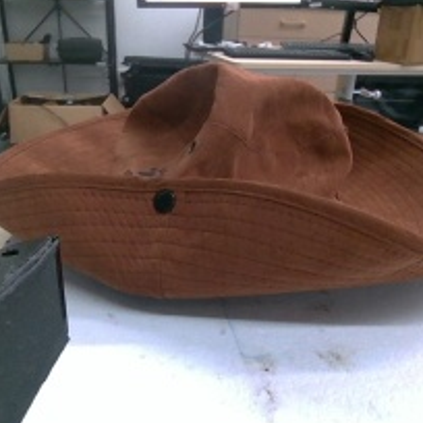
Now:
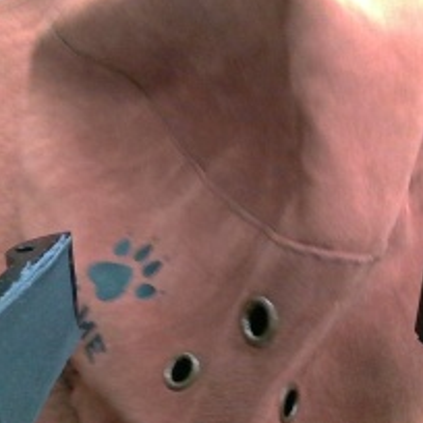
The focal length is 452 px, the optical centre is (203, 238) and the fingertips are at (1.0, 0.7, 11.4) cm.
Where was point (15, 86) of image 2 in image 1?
[112, 140]
